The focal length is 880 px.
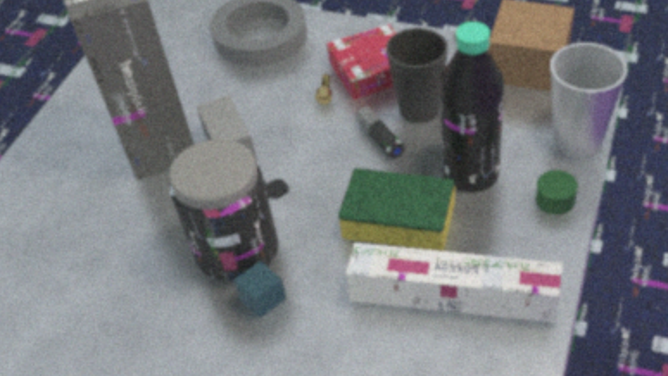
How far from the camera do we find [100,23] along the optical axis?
2.736ft

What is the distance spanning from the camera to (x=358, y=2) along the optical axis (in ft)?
7.84

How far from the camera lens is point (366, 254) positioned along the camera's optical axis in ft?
2.66

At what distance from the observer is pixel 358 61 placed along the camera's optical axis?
3.366ft

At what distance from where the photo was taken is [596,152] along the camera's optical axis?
92.7 centimetres

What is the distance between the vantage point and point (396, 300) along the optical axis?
2.666 ft

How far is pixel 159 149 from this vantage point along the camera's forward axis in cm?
95.2

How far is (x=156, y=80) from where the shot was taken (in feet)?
2.93

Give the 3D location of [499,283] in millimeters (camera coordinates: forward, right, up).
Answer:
(771, 148, -85)

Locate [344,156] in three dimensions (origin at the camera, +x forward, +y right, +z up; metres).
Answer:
(0.964, 0.012, 0.034)

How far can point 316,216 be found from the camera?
90.8cm

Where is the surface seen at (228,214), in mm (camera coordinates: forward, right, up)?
(789, -91, -24)
